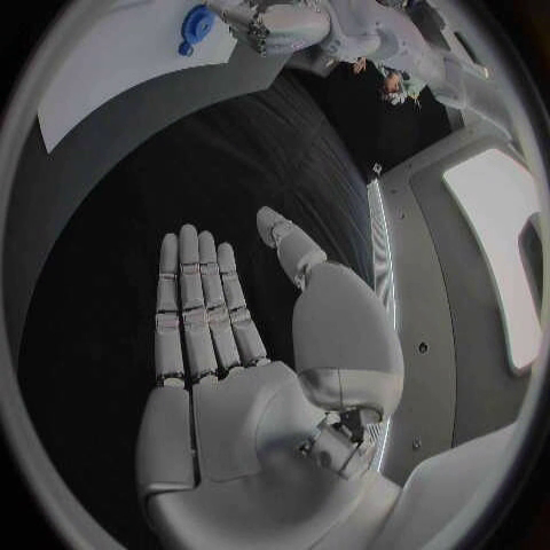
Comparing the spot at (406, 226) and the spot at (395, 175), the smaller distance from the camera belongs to the spot at (406, 226).
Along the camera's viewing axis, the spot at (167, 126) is 23.9 centimetres out.
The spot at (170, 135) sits 24.4 centimetres from the camera.
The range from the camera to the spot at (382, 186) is 253.5 centimetres.
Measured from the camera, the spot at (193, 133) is 28.4 centimetres away.
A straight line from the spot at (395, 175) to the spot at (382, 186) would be 35.7 centimetres long.
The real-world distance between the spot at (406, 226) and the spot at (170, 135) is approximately 274.7 centimetres.
